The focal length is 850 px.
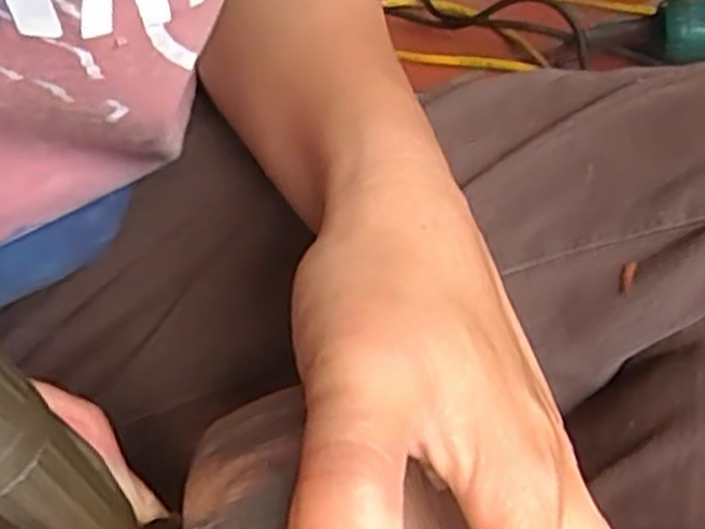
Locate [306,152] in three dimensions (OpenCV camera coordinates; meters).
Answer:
(-0.013, -0.033, 0.259)

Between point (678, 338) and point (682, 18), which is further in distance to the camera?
point (682, 18)

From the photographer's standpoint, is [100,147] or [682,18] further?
[682,18]

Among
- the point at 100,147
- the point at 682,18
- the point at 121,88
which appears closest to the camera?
the point at 121,88

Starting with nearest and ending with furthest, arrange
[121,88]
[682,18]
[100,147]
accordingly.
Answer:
[121,88] < [100,147] < [682,18]

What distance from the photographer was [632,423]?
0.888ft

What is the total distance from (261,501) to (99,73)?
4.48 inches

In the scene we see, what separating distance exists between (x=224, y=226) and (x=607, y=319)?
0.14 metres

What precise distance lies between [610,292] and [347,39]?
119 mm

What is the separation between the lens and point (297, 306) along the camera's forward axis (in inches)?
7.81

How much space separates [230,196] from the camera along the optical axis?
1.023 ft

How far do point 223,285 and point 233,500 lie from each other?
0.13m

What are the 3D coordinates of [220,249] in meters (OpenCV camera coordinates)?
(-0.045, -0.005, 0.305)

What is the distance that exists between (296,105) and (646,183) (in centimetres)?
12.4

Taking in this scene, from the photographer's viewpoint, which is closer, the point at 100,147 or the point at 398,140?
the point at 398,140

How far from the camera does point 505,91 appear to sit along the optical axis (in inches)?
13.35

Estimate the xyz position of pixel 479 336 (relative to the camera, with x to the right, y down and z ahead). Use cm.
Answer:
(3.0, 1.7, 19.8)

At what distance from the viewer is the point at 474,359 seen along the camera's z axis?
0.19m

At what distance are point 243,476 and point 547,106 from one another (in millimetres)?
205

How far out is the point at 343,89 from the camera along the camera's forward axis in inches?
9.78

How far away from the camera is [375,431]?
0.16 metres

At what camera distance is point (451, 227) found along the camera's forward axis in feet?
0.71

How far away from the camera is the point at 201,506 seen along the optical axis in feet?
0.59
